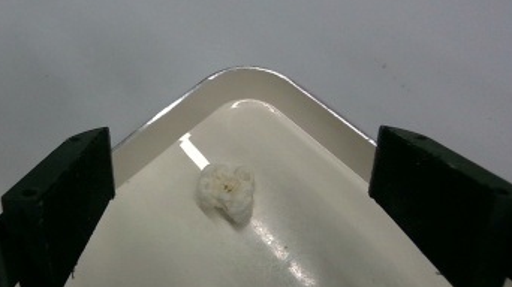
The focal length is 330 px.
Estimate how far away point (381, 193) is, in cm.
9.3
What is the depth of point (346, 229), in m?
0.132
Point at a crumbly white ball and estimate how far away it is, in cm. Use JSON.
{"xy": [226, 181], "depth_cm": 13.5}
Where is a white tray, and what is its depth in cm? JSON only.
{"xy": [321, 248], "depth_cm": 13.0}
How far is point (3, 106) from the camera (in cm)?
18.8
